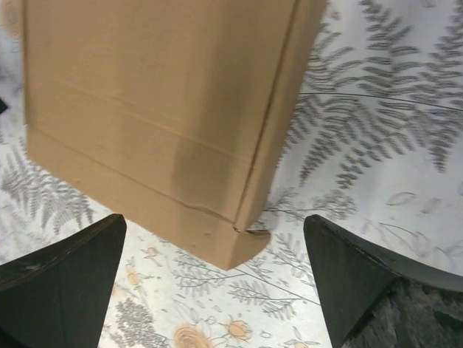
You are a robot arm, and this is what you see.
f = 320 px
Operator: Facing the same way as the lens, would the floral cloth at pixel (402, 162) be off to your left or right?
Robot: right
Operator: To move the floral cloth at pixel (402, 162) away from the middle of the image, do I slide it left or right?
Robot: right
